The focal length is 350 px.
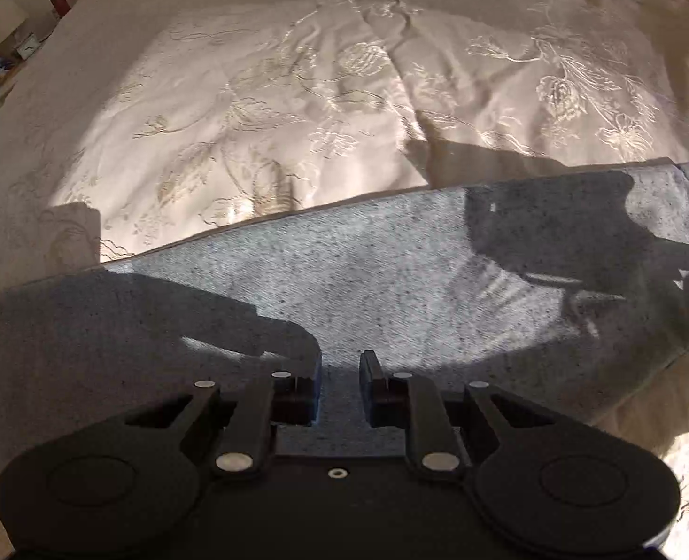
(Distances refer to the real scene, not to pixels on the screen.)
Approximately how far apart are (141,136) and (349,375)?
1.072 feet

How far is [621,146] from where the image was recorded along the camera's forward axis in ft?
0.81

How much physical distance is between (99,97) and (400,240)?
486 millimetres

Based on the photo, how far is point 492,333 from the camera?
0.643 feet

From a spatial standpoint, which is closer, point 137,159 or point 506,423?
point 506,423

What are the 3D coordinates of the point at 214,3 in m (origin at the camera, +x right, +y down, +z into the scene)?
(-0.223, -0.476, 0.435)

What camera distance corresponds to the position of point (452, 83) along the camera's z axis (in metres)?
0.29

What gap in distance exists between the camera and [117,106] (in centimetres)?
34.9

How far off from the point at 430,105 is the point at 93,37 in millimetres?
817

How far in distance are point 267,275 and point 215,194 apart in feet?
0.29

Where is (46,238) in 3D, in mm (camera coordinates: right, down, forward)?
(-318, -44, 275)

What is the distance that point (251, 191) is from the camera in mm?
261

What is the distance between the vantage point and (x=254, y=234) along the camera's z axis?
246 millimetres

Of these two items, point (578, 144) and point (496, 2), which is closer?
point (578, 144)

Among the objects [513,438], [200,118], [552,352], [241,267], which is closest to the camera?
[513,438]

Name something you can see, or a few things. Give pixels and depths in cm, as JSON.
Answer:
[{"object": "cream embroidered bedspread", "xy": [312, 111], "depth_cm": 28.8}]

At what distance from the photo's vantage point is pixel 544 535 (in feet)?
0.12

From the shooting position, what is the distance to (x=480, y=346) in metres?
0.20
